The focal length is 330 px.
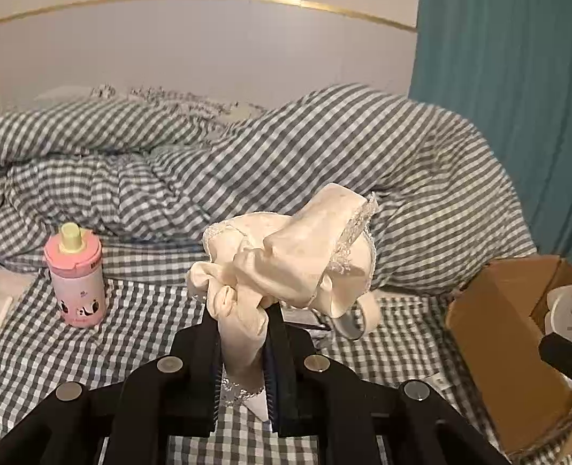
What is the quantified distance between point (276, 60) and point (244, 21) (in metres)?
0.200

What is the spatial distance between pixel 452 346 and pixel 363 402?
498mm

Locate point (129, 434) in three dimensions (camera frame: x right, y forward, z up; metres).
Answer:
(-0.028, 0.050, -0.040)

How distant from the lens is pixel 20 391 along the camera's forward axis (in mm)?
281

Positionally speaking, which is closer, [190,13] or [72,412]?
[72,412]

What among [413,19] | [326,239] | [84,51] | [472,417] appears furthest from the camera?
[413,19]

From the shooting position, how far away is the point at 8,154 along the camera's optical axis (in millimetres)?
390

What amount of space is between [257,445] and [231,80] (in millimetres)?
1205

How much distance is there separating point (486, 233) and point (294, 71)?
0.944 metres

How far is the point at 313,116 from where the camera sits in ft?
1.520

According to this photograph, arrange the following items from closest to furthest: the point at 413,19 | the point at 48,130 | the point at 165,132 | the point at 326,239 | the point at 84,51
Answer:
1. the point at 326,239
2. the point at 48,130
3. the point at 165,132
4. the point at 84,51
5. the point at 413,19

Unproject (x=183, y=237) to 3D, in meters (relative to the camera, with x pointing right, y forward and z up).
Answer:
(-0.155, 0.487, -0.009)

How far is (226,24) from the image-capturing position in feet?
3.475

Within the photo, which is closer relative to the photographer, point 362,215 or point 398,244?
point 362,215

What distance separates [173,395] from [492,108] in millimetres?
1845

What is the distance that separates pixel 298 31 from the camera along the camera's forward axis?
1.100 m

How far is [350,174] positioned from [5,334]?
58.0 cm

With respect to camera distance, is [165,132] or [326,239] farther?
[165,132]

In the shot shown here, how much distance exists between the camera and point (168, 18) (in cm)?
101.3

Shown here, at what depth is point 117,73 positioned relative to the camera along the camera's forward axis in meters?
1.087

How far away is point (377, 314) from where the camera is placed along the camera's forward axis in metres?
0.460

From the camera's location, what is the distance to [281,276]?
102 millimetres

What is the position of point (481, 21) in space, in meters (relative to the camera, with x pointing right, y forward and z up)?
(0.987, 1.132, 0.971)
